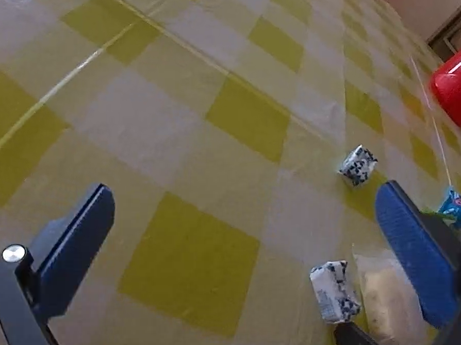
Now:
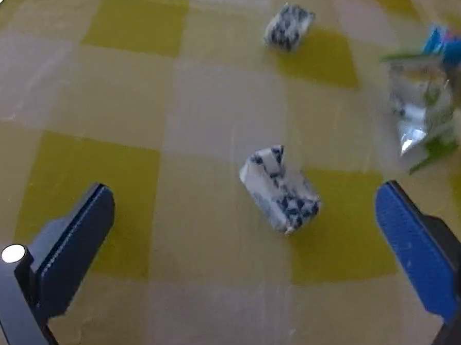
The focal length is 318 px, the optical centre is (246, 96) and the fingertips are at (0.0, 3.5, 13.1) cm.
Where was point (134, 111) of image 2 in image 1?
[244, 201]
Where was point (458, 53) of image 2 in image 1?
out of view
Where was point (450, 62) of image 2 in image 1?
[457, 225]
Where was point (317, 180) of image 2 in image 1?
[360, 292]
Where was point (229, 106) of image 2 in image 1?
[310, 219]
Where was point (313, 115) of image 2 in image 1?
[361, 242]
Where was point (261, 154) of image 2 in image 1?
[334, 264]
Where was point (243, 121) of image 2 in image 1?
[318, 234]
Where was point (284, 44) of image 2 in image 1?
[354, 180]
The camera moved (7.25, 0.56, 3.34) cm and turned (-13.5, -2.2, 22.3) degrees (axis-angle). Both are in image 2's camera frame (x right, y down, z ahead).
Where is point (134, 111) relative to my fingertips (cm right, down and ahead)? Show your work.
Match in image 1: (244, 201)
Lens distortion: small
With the camera's turn undone = (244, 201) rotated by (13.5, 2.2, -22.3) degrees = (280, 115)
Shift in x = 280 - 134 = 146 px
Pixels from centre = 280 - 246 = 34 px
Depth = (focal length × move right - pixels from centre × move ahead) / shift = (318 × 7.25 - 34 × 3.34) / 146 = (2305.5 - 113.56) / 146 = 2191.94 / 146 = 15.0 cm
Right of the camera ≈ -5.5 cm
Down from the camera ≈ 0.8 cm
From the fingertips = (right, down, depth) - fingertips = (-5.5, 0.8, 15.0) - (0.0, 3.5, 13.1) = (-5.5, -2.7, 1.9) cm
Between the fingers? no
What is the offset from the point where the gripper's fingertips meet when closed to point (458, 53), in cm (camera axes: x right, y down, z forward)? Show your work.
Match in image 1: out of view, so can't triangulate
Depth by eye ≈ 20.4 cm
Right of the camera ≈ 16.4 cm
Down from the camera ≈ -3.3 cm
From the fingertips = (right, down, depth) - fingertips = (16.4, -3.3, 20.4) - (0.0, 3.5, 13.1) = (16.4, -6.8, 7.3) cm
Between the fingers? no
